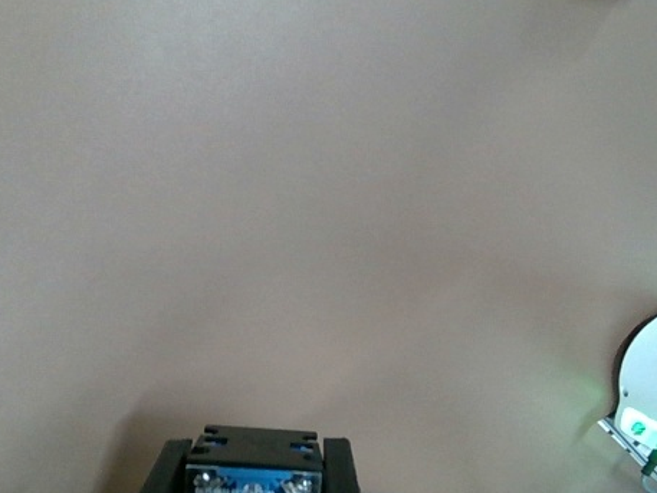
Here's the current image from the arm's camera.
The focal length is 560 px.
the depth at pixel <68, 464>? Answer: approx. 0.489 meters
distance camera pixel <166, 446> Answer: approx. 0.150 meters
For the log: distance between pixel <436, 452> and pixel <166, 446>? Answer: approx. 0.504 meters
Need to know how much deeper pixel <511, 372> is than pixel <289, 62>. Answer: approx. 0.120 meters
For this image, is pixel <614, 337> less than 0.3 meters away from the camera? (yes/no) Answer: no
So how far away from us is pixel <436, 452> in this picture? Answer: approx. 0.598 meters
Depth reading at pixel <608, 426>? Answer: approx. 0.656 meters
